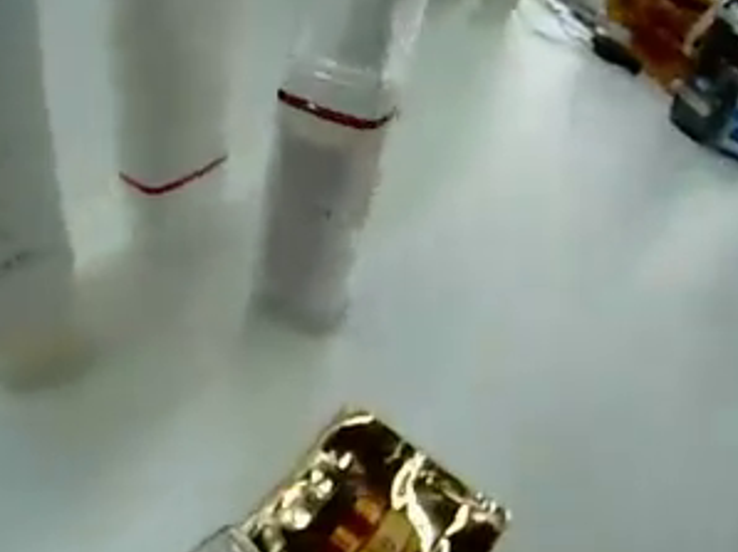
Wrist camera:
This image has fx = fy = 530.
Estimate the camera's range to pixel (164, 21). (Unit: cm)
~12.8 cm.
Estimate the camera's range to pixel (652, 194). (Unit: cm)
~38.7 cm.
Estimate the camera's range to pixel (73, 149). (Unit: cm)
~22.4 cm.
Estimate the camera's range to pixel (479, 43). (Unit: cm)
~52.4 cm.
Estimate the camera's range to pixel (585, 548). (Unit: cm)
~15.5 cm.
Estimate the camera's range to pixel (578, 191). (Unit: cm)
~33.3 cm.
